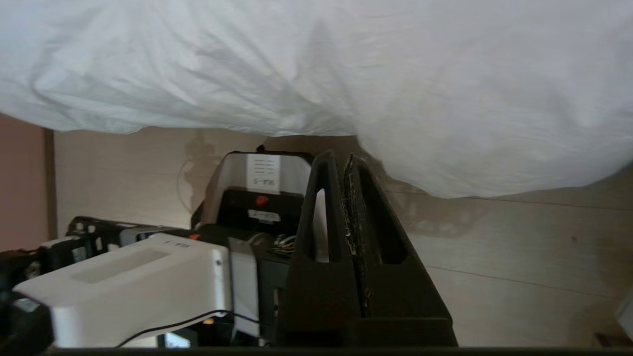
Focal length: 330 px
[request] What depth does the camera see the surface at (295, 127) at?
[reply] Around 0.633m.
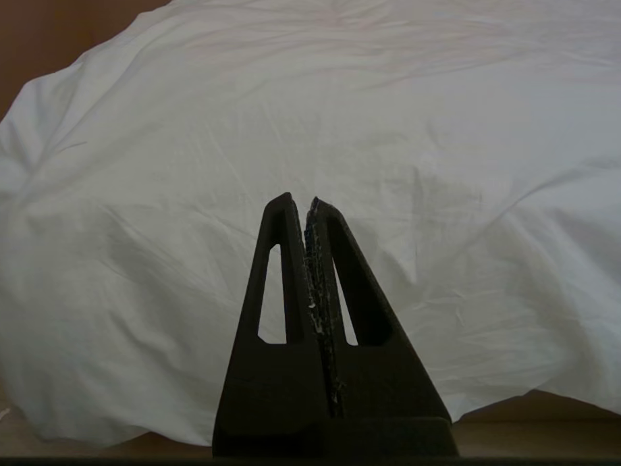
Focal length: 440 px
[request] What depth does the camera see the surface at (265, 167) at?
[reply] Around 0.425m.
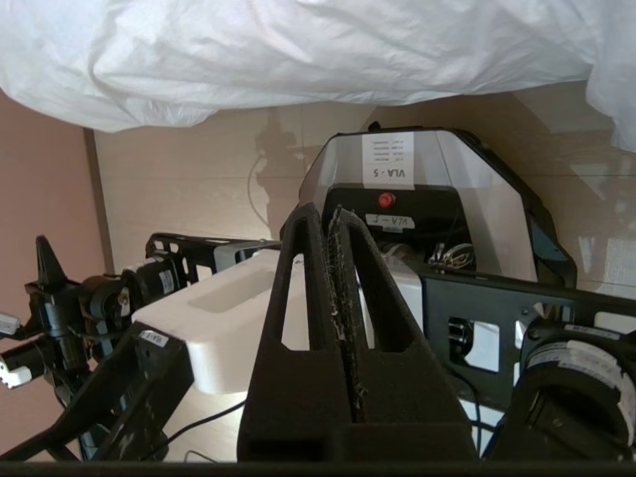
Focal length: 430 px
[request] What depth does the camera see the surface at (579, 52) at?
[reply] Around 0.426m.
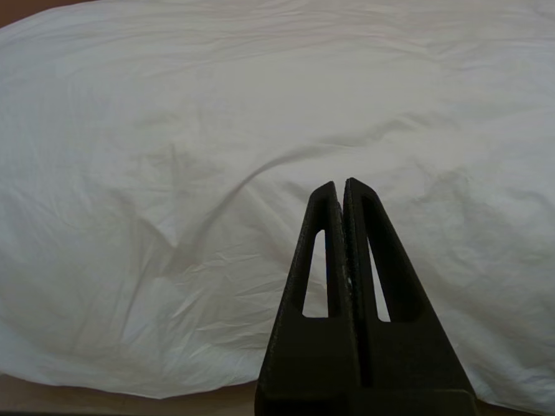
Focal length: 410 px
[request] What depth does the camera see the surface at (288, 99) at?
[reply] Around 0.455m.
